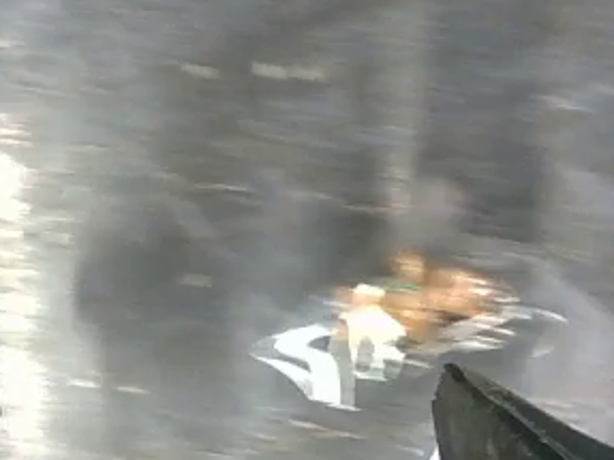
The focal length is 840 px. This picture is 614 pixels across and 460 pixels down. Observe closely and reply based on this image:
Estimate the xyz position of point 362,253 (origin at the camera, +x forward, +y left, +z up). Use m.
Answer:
(0.172, -0.011, -0.005)

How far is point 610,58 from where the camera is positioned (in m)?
0.164

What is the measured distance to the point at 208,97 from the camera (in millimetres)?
164

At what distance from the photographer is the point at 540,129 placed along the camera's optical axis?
16.7 centimetres

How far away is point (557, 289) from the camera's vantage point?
0.174m

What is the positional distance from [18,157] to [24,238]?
0.017 meters

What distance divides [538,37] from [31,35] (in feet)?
0.317

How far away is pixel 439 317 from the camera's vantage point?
174mm

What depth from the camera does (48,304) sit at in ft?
0.568

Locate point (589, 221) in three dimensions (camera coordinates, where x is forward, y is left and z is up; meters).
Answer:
(0.171, -0.055, 0.001)

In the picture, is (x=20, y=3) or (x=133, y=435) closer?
(x=20, y=3)

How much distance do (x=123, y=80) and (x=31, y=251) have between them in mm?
41

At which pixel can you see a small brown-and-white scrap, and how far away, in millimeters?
[401,309], 174 millimeters

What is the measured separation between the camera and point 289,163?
167mm

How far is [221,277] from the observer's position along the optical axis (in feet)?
0.565

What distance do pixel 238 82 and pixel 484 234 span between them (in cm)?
5.7
